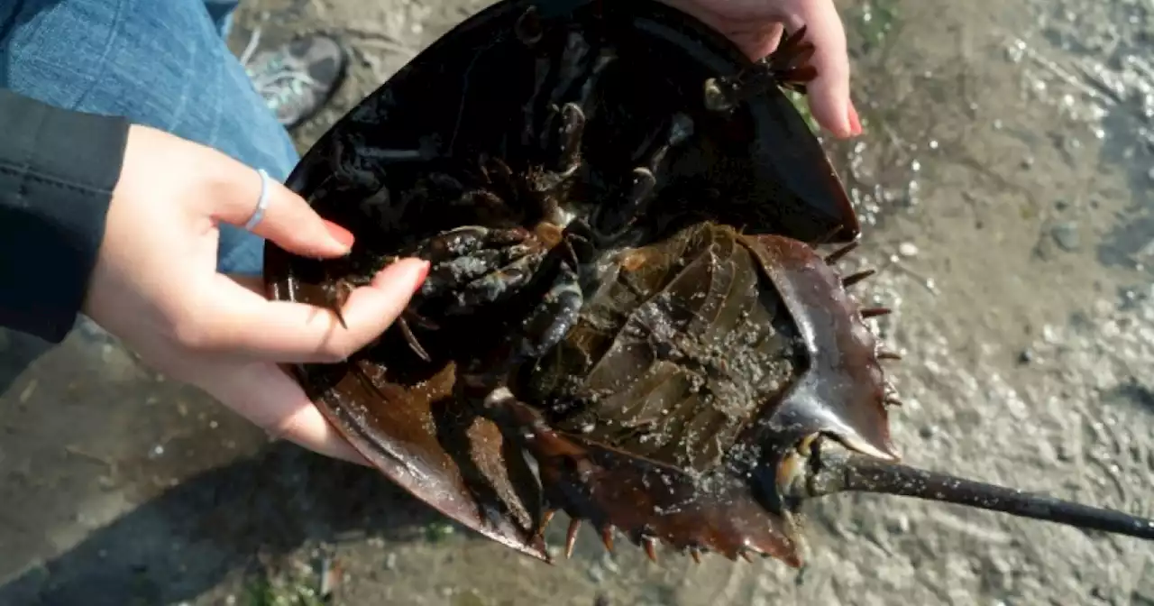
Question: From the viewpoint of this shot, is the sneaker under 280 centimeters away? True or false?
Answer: true

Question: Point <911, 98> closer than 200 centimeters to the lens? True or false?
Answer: true

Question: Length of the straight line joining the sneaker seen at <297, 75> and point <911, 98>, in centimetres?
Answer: 47.9 centimeters

